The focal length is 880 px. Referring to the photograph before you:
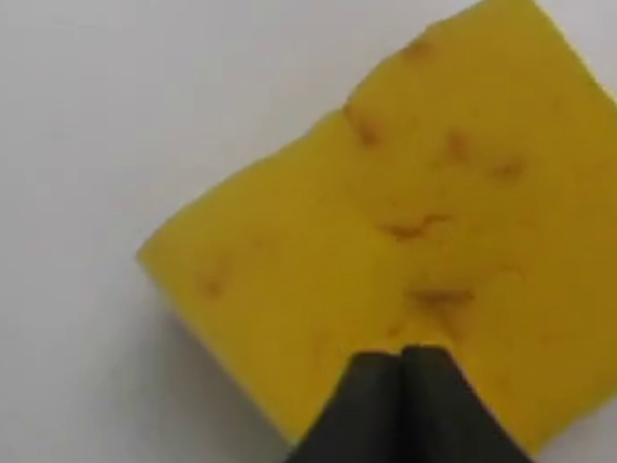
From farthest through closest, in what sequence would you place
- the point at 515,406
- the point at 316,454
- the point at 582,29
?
1. the point at 582,29
2. the point at 515,406
3. the point at 316,454

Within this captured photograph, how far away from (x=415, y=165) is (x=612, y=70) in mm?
95

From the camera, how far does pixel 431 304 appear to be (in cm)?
20.6

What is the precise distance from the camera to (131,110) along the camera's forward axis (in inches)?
10.70

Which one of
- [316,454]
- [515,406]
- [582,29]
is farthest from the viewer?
[582,29]

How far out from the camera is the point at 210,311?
0.678ft

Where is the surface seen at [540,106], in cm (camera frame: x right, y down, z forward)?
(5.6, -3.0, 20.7)

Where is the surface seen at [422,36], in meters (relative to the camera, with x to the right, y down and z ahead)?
(0.027, -0.047, 0.211)

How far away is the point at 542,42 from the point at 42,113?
150 mm

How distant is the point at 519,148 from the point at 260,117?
0.301 ft

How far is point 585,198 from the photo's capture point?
0.205 metres

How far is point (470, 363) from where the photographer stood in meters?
0.205

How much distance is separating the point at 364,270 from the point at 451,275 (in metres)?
0.020

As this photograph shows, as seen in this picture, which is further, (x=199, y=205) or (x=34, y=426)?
(x=34, y=426)

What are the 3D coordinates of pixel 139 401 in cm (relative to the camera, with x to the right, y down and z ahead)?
(-4.9, 5.0, 26.8)

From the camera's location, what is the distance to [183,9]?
10.73 inches

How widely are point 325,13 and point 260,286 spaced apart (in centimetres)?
10.3

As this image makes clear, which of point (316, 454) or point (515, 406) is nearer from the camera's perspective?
point (316, 454)

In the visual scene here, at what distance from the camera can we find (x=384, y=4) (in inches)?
10.60

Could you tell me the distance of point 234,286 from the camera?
0.679 ft

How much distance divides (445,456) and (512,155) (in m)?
0.131

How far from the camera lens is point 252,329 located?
0.206 m
